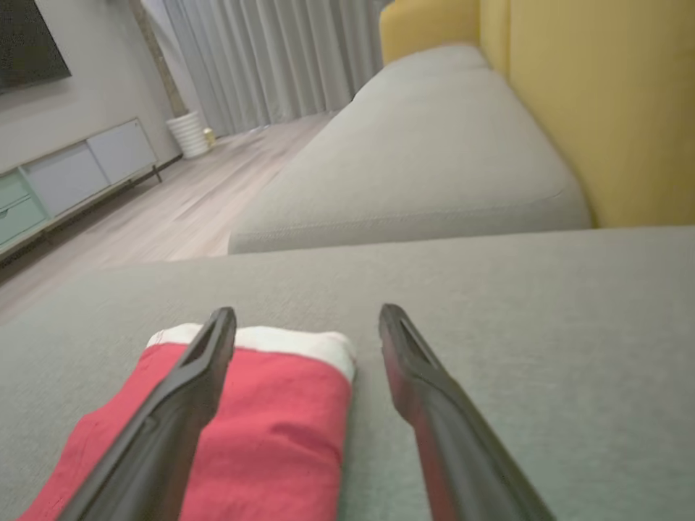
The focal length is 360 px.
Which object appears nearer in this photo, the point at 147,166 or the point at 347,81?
the point at 147,166

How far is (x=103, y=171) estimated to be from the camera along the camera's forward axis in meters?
2.273

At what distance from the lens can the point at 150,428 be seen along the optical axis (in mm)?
62

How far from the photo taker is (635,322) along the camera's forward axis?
0.731 feet

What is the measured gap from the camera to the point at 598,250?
11.93 inches

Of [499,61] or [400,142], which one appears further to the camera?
[499,61]

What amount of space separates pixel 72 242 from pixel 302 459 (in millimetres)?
2481

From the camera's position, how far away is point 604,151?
0.498 metres

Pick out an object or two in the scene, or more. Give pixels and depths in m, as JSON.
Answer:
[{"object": "garment", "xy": [273, 419], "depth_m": 0.157}]

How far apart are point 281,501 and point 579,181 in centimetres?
61.6

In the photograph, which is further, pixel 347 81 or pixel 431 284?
pixel 347 81

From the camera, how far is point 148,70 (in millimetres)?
3091

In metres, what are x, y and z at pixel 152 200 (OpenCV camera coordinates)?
(-1.341, -0.416, 2.350)

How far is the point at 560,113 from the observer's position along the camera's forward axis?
688 millimetres

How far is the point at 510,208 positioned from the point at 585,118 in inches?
7.88

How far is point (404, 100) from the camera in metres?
1.054

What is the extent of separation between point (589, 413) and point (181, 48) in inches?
174.77

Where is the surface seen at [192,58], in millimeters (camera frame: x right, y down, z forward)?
(-1594, -2083, 3634)
